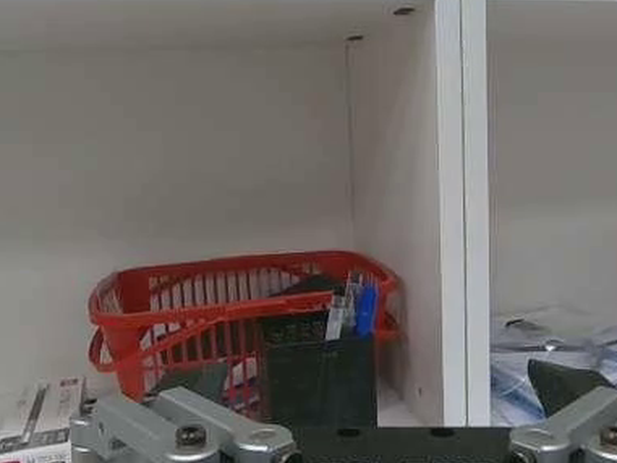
Can you tell how far the surface at column 575, row 31 is from the camera (mm)?
=> About 593 millimetres.
Is the surface at column 417, row 403 at a shallower depth than the surface at column 332, row 161? Answer yes or no.
=> Yes.
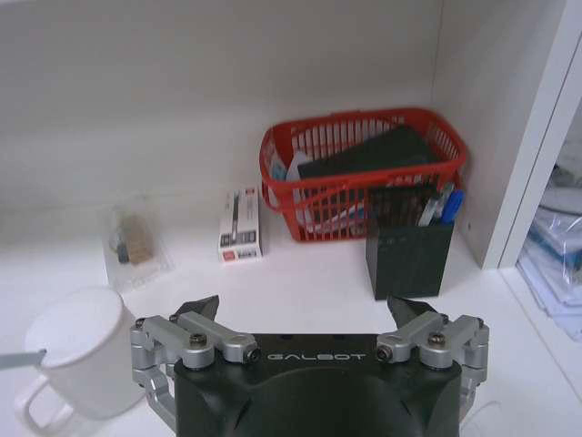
Can you tell how far the black pen holder at column 410, row 254 is from the camera (mm)?
=> About 361 millimetres.
Is the small box at column 239, row 222 at a shallower depth than the surface at column 241, row 312? Answer yes or no.
=> No.
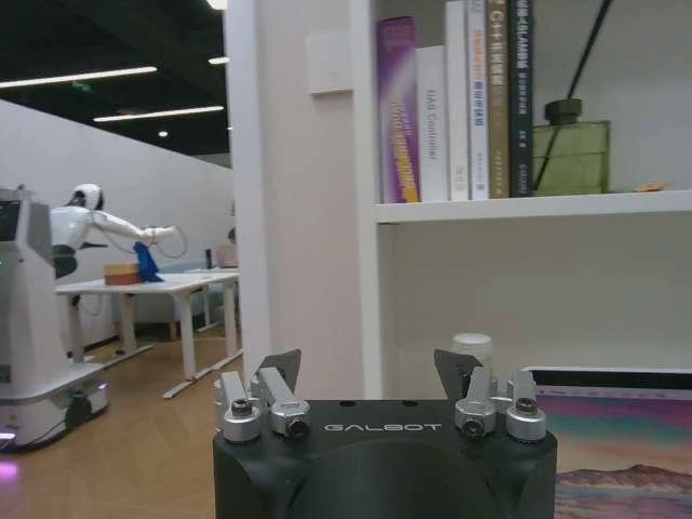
Can you tell how far the surface at column 156, row 479 is from the camera (mm)?
=> About 1847 millimetres.
Is the surface at column 109, row 202 at a shallower depth than the books at column 453, row 104? Answer yes or no.
=> No.
